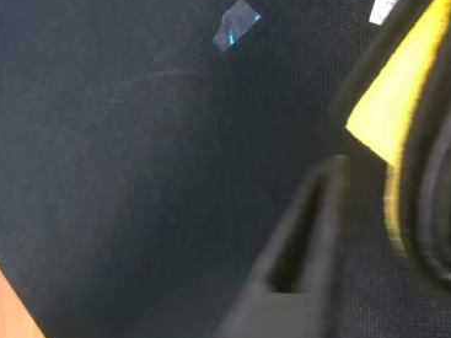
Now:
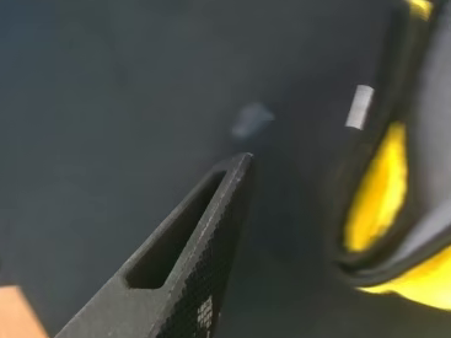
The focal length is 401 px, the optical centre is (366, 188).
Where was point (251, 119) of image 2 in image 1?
[235, 23]
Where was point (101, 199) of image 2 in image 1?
[59, 134]
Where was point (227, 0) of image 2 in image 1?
out of view
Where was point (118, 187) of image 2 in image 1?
[78, 118]
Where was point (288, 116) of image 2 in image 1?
[282, 11]
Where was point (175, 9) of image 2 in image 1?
out of view
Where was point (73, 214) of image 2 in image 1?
[29, 153]
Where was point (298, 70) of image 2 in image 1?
out of view
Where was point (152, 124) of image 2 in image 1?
[112, 36]
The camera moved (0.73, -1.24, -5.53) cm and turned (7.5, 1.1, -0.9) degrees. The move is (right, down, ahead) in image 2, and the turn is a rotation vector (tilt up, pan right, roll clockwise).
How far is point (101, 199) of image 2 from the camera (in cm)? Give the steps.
Same point in image 1: (59, 134)
Lens distortion: too large to triangulate
Depth: about 28.8 cm
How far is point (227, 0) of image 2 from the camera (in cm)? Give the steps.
Same point in image 1: out of view, so can't triangulate
Depth: about 27.2 cm
